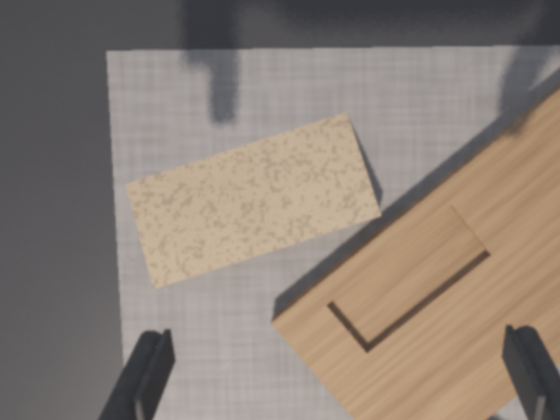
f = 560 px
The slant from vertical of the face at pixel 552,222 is 90 degrees.
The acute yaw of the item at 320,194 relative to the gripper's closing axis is 17 degrees.
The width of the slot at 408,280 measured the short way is 3.2 cm.
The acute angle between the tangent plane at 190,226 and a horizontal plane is 14 degrees.
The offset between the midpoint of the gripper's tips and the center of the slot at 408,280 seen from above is 3.6 cm.
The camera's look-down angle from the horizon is 83 degrees.
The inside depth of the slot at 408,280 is 0.6 cm.
